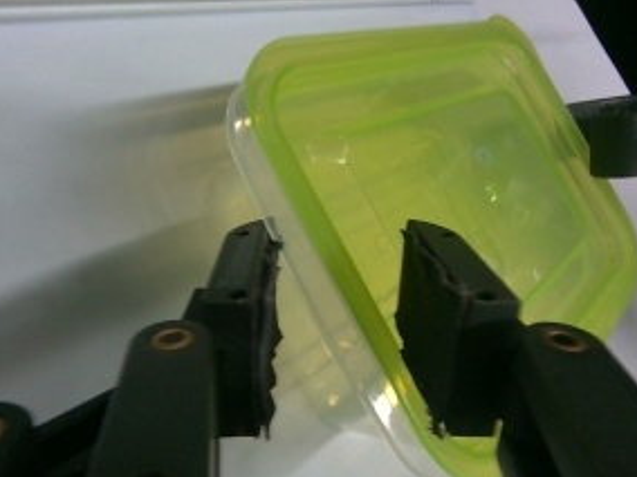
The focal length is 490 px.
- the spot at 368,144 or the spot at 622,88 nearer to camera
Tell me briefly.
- That's the spot at 368,144.
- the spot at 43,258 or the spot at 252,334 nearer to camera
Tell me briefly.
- That's the spot at 252,334.
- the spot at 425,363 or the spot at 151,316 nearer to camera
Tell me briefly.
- That's the spot at 425,363.
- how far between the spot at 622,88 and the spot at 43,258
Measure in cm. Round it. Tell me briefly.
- It comes to 45 centimetres.
